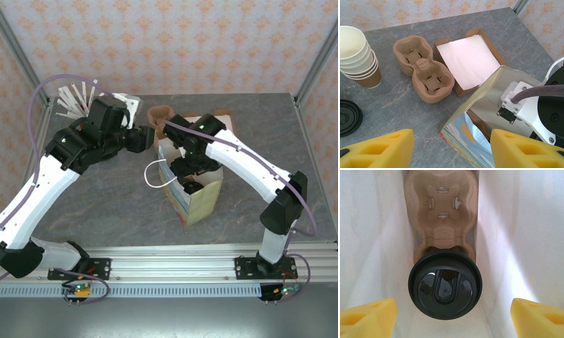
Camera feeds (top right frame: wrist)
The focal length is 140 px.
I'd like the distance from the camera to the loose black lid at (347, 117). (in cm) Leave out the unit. 35.4
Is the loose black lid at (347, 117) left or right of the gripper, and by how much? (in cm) 27.2 left
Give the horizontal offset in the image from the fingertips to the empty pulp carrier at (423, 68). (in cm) 8.1 left
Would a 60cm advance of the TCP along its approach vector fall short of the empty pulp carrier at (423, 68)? no
